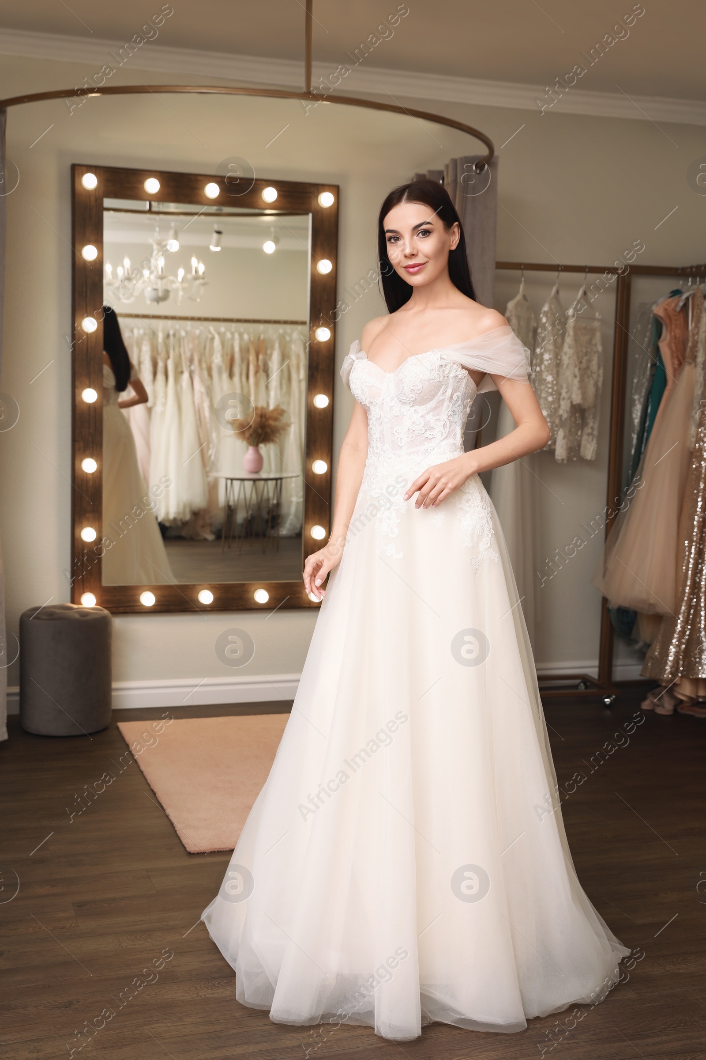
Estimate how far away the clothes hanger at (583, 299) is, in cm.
450.0
